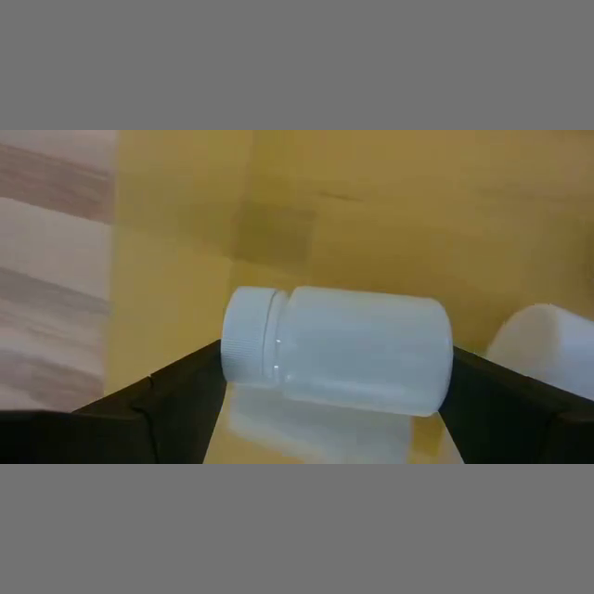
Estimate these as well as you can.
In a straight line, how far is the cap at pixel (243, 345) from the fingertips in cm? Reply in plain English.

Close to 3.3 centimetres.

